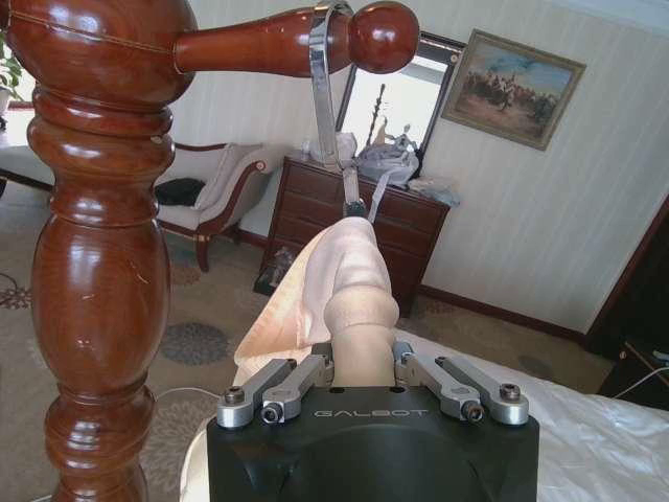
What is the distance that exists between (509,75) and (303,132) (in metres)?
1.55

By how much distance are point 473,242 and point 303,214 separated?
142.9 cm

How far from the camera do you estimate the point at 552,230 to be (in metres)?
3.26

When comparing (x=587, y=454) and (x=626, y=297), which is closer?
(x=587, y=454)

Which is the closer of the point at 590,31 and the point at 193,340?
the point at 193,340

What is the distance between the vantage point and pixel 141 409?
0.32m

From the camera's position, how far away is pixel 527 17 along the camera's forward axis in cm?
279.0

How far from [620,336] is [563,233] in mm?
936

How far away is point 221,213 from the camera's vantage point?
8.875 feet

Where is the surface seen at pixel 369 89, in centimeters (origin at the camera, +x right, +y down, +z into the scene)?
(24.0, -122.9, 301.2)

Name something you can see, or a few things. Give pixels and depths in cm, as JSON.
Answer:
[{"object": "armchair", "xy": [215, 194], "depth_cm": 272.1}, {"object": "dark-red coat stand", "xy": [99, 252], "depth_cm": 23.5}]

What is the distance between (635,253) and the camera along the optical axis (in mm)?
3199

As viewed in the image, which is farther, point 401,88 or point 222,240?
point 222,240

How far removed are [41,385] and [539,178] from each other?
3317 millimetres

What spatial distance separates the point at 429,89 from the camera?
9.745 feet

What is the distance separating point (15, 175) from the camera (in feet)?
9.06

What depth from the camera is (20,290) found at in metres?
2.12

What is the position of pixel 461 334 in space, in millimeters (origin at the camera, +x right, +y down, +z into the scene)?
(938, 581, 3096)
